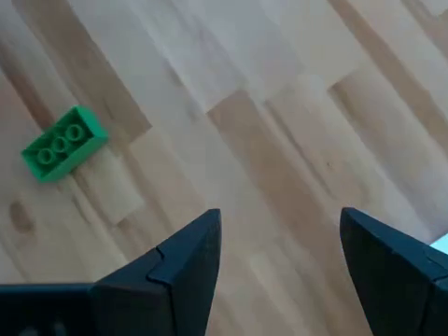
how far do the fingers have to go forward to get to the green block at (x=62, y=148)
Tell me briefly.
14.8 cm ahead.
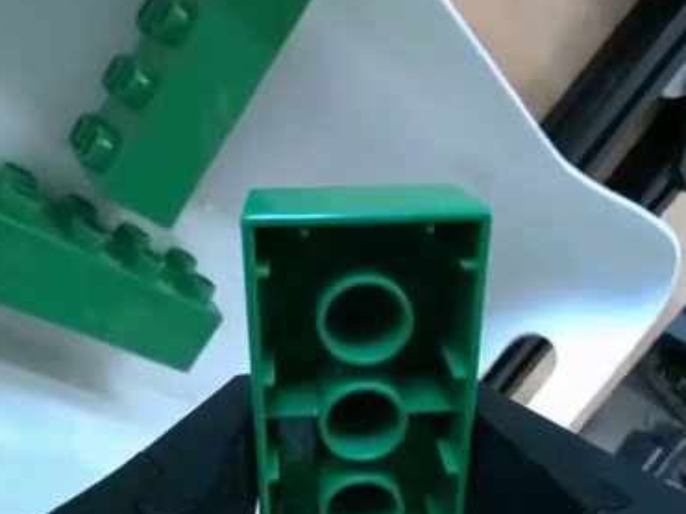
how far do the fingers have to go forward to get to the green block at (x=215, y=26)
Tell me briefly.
4.3 cm ahead.
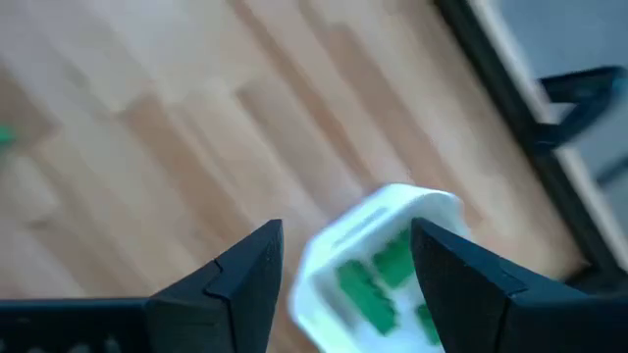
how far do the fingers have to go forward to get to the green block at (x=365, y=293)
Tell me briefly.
12.7 cm ahead.
